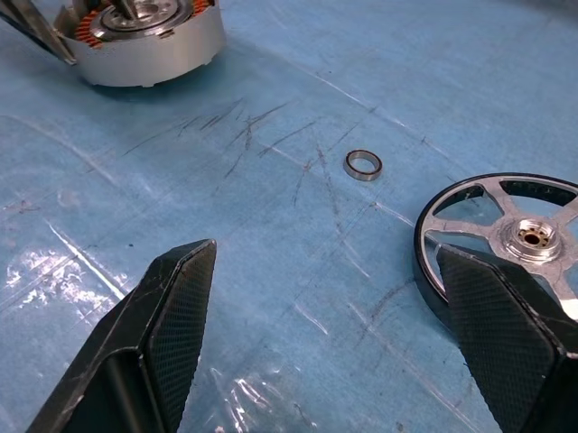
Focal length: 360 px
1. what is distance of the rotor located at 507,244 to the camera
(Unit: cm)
About 14cm.
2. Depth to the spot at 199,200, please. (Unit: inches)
About 7in from the camera.
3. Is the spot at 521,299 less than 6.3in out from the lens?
yep
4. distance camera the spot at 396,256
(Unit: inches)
Estimated at 6in.
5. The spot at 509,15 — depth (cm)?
I'd say 33cm.
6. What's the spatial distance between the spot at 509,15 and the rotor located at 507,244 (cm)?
About 30cm, straight-line.
